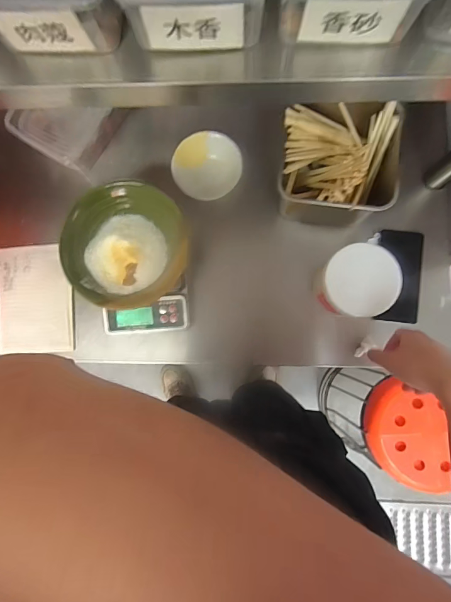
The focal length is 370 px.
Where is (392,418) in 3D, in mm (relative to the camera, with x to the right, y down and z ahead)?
(429, 300, 948)

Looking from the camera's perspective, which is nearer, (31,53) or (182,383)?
(31,53)

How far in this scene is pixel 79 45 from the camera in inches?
15.69

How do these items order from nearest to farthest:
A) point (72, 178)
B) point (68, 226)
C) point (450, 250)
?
point (68, 226) < point (450, 250) < point (72, 178)

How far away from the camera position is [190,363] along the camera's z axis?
4.660 feet

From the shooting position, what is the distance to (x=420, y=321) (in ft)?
2.424

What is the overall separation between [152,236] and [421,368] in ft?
1.443

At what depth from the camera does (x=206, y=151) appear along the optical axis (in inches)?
26.65

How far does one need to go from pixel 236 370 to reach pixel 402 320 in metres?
0.858

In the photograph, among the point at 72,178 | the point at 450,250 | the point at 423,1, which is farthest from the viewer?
the point at 72,178

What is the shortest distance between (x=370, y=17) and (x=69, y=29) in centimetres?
30.2

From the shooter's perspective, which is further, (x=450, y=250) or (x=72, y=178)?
(x=72, y=178)

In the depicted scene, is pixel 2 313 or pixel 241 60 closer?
pixel 241 60

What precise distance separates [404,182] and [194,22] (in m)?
0.618

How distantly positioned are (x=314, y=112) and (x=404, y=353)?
385mm

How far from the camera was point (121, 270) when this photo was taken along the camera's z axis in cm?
60.3

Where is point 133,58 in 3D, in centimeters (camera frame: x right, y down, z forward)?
(-10.7, -28.2, 42.7)

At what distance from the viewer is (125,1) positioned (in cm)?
34.4

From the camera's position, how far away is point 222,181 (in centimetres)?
67.2

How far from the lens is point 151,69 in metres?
0.436

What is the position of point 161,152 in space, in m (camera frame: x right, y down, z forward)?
(-0.134, -0.310, 0.769)

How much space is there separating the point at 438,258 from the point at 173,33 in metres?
0.594

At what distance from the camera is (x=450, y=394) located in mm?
403
